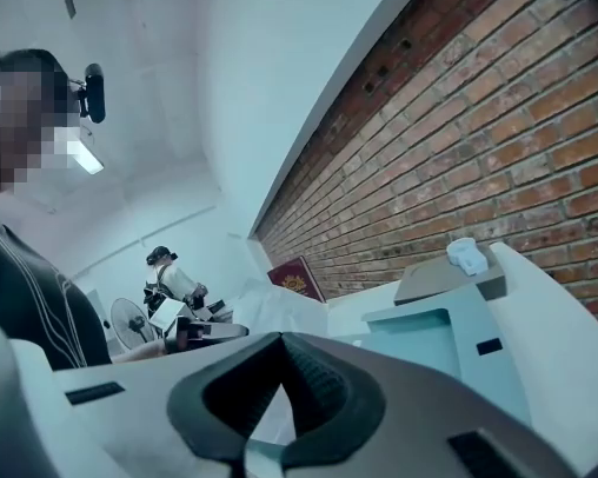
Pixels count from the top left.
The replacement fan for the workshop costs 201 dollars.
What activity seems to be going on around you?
People wearing head-mounted gear seem to be handling things at tables with hand-held devices.
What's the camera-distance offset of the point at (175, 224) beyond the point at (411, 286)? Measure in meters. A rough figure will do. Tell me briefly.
Approximately 1.9 metres.
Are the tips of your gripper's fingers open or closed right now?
Closed, tips together
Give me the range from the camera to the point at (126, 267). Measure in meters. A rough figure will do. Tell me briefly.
It's roughly 1.9 metres from the lens.
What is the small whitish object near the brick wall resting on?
A brown cardboard box
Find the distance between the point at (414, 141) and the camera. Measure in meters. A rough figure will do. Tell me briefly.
The depth is 0.5 metres.
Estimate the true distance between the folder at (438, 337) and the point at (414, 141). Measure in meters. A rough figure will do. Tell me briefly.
approx 0.5 metres
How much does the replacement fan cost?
201 dollars
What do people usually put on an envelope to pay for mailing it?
A postage stamp
